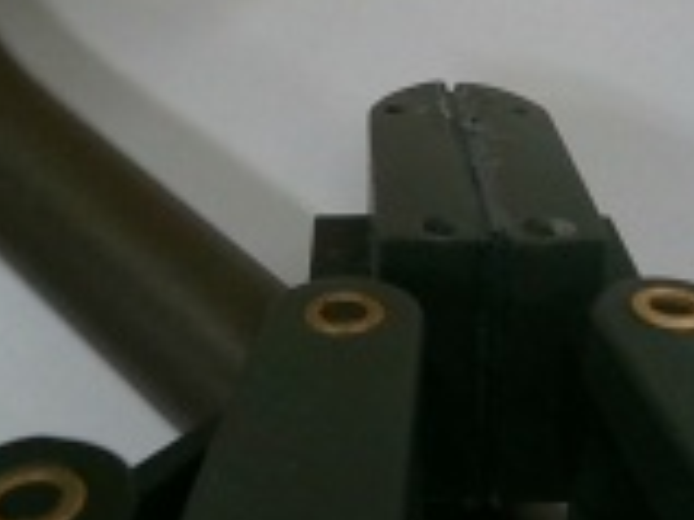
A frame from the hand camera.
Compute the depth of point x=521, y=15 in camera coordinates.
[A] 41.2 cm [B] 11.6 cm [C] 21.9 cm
[B]
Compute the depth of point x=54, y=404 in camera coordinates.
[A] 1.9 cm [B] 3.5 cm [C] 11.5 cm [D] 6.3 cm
[C]
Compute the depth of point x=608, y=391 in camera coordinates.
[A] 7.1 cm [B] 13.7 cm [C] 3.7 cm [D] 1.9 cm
[A]
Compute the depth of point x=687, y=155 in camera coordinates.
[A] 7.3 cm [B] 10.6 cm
[B]
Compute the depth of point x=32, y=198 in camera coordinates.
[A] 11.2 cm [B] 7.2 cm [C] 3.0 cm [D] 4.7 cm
[A]
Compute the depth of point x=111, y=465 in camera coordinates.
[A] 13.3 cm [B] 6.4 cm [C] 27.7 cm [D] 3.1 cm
[B]
